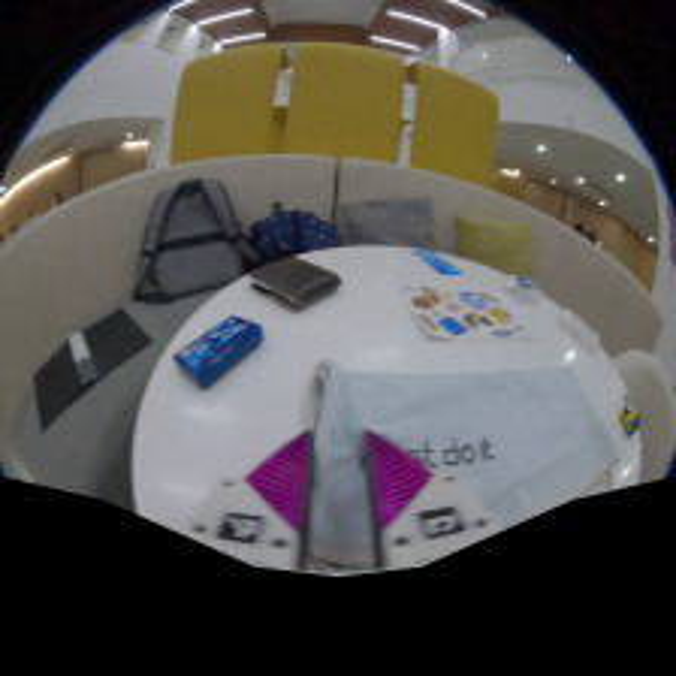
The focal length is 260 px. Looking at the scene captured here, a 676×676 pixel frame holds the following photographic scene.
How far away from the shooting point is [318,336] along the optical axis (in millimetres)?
311

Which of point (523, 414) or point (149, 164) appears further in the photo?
point (149, 164)

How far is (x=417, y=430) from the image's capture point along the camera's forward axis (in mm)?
209

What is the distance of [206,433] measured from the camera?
0.633ft

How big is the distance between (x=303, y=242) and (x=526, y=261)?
1.029 metres

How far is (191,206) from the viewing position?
0.776 m

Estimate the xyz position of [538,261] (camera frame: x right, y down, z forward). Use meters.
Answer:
(0.999, -0.379, 0.988)

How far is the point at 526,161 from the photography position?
4.860 m

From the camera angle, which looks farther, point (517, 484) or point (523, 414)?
point (523, 414)

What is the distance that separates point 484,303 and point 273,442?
41.6 cm

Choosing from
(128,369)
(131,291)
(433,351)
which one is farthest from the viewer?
(131,291)

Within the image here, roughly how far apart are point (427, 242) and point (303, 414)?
1.028 metres

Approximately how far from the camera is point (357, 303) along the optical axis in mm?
380

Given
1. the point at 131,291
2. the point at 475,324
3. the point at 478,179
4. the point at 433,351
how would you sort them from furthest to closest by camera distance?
the point at 478,179
the point at 131,291
the point at 475,324
the point at 433,351

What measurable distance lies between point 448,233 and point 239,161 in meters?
1.009

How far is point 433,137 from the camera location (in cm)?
102.0

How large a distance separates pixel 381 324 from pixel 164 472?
299 mm

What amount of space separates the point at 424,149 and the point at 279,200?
0.808 m

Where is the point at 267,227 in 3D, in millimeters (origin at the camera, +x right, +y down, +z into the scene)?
(-262, -402, 891)

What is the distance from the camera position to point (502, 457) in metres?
0.179

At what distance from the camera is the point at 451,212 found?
1082 mm

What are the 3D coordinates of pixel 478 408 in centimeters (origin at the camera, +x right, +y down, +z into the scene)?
(13.7, 7.0, 22.6)

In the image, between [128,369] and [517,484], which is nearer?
[517,484]
